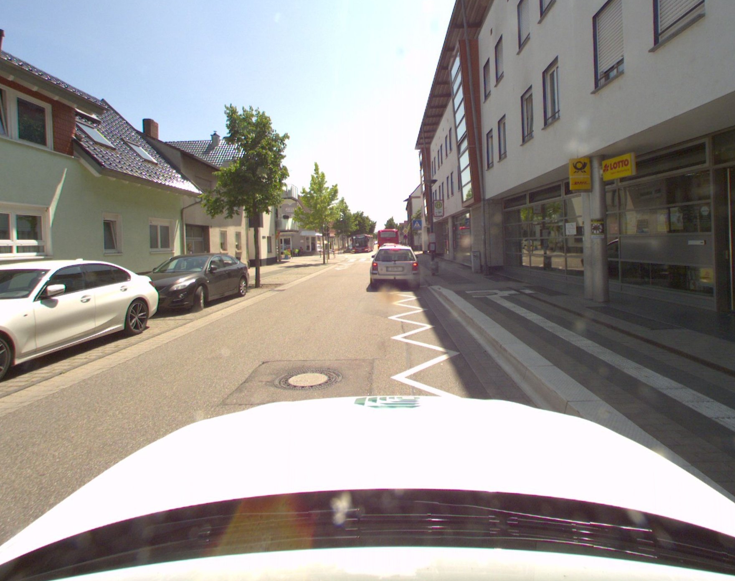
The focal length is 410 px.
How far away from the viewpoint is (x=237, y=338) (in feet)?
23.0

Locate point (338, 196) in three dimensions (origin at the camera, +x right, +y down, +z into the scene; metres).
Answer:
(-2.50, -7.96, 34.16)

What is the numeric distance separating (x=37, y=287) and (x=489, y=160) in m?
14.8

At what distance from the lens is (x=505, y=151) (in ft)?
46.2

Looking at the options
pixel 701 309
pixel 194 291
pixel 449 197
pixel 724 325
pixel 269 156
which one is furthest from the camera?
pixel 449 197

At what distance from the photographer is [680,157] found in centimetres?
738

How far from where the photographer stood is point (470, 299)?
9424 millimetres

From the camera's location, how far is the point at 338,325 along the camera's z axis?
7647 mm

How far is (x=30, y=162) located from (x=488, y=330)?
12552 millimetres

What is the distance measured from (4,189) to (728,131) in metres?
15.7

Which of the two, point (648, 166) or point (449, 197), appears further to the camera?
point (449, 197)

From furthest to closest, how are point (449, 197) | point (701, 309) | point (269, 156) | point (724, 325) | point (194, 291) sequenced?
1. point (449, 197)
2. point (269, 156)
3. point (194, 291)
4. point (701, 309)
5. point (724, 325)

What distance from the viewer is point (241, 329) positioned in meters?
7.79

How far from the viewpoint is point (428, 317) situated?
8.25 metres

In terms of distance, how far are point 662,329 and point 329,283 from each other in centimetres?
1156

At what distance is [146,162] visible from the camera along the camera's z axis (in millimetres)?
16193

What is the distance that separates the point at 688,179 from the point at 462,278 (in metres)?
8.69

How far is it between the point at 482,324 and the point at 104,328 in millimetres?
6262

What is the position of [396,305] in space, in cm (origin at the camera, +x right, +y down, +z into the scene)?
(72, 34, 1001)

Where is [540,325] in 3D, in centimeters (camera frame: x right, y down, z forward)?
(272, 53, 636)

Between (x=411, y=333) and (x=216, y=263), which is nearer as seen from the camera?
(x=411, y=333)

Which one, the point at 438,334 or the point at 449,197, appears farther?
the point at 449,197

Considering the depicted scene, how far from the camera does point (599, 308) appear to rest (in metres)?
7.53
